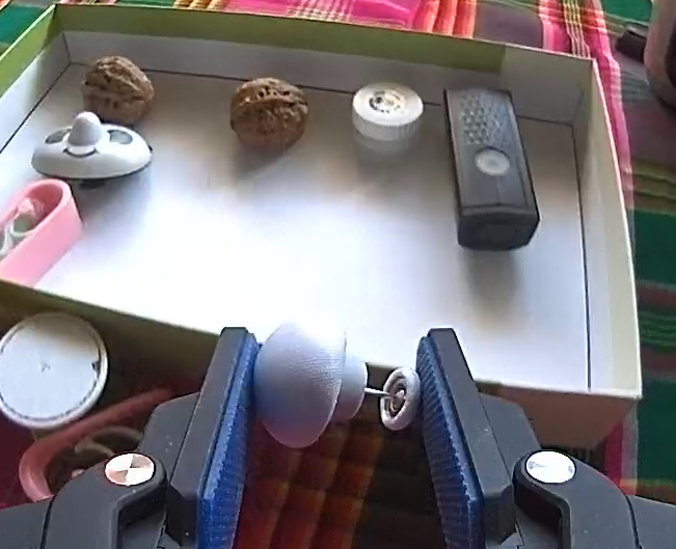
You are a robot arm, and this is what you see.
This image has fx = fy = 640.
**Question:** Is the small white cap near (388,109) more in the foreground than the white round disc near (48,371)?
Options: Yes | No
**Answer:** No

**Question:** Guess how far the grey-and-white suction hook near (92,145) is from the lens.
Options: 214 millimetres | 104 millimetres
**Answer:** 214 millimetres

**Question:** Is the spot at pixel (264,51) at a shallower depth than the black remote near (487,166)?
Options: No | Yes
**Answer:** No

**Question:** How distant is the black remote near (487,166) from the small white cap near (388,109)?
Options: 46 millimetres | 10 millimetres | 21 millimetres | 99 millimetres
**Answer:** 46 millimetres

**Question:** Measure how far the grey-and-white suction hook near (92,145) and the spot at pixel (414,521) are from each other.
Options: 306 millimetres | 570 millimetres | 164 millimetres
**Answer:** 164 millimetres

